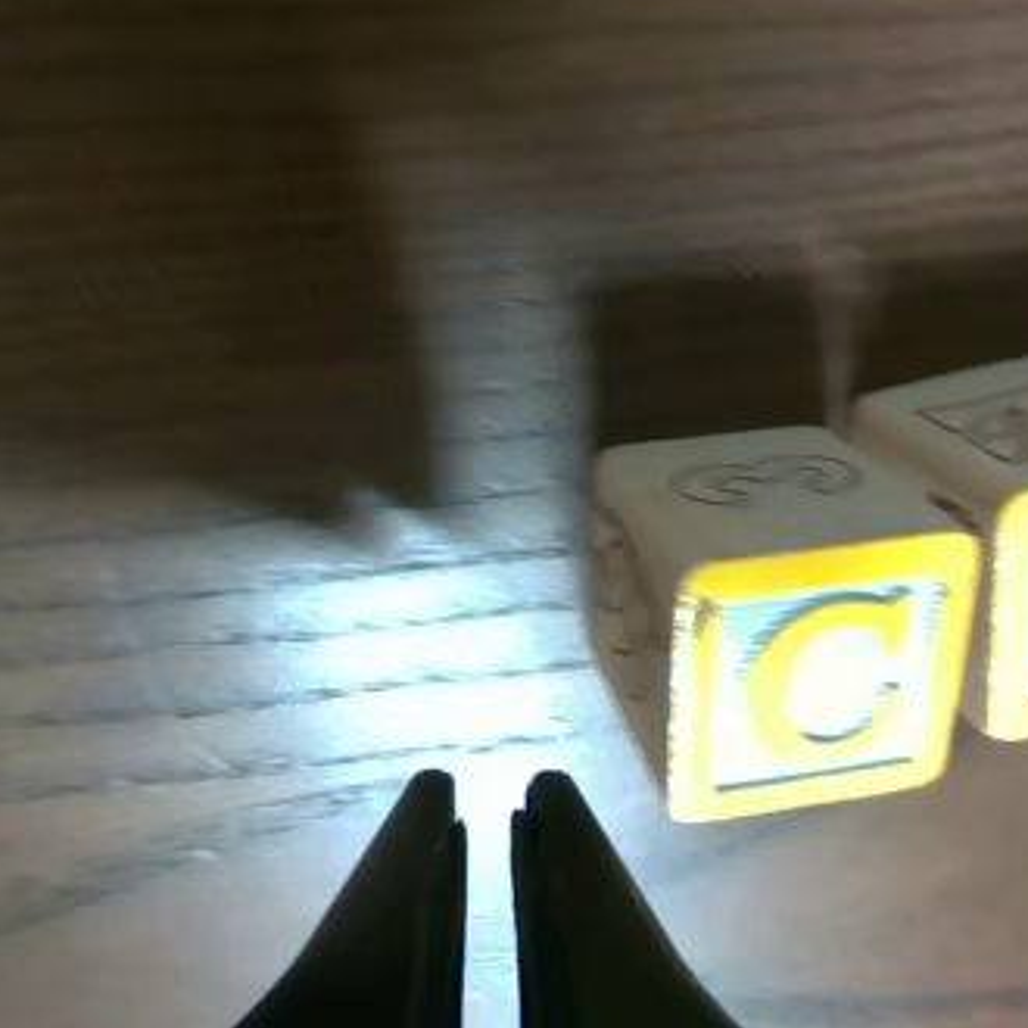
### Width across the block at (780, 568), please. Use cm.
4.2cm

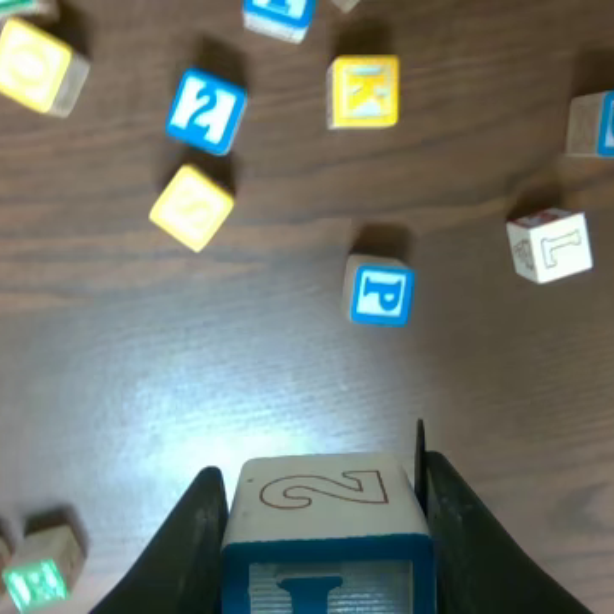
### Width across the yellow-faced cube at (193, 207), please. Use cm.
3.1cm

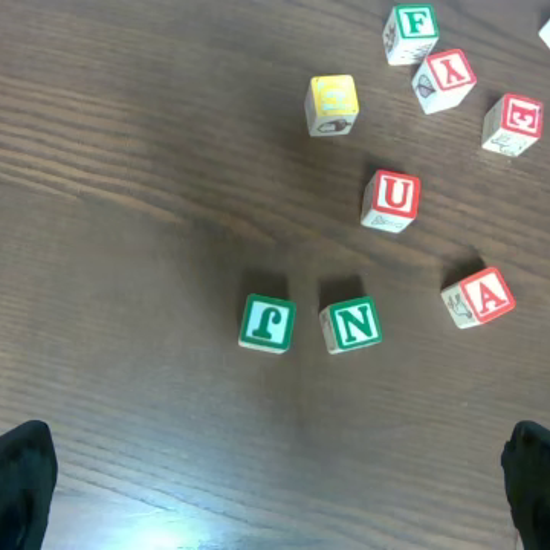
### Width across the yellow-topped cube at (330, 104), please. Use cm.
3.7cm

